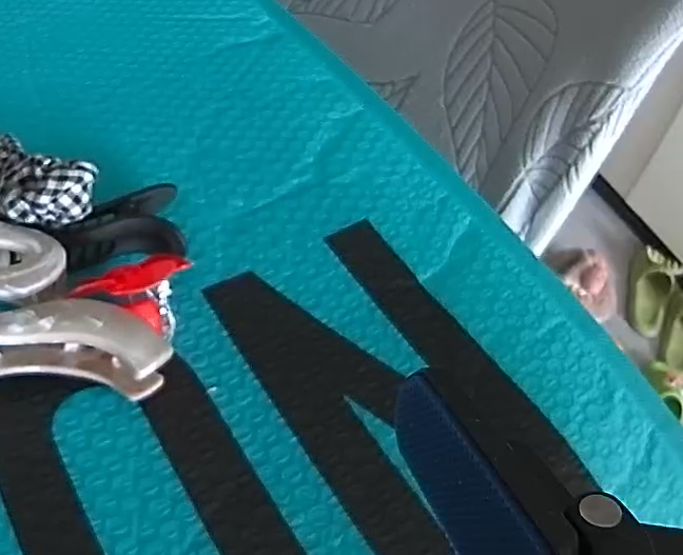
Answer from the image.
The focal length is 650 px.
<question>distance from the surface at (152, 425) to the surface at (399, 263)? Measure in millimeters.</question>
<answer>127 mm or so.</answer>
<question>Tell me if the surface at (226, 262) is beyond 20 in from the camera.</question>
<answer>no</answer>
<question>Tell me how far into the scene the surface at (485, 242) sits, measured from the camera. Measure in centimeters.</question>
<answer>Roughly 30.0 cm from the viewpoint.</answer>
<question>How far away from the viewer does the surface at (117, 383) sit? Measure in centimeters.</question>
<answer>I'd estimate 20.8 cm.</answer>
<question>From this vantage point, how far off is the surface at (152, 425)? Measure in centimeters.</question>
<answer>Depth: 21.6 cm.</answer>
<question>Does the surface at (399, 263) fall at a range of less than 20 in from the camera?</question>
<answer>yes</answer>
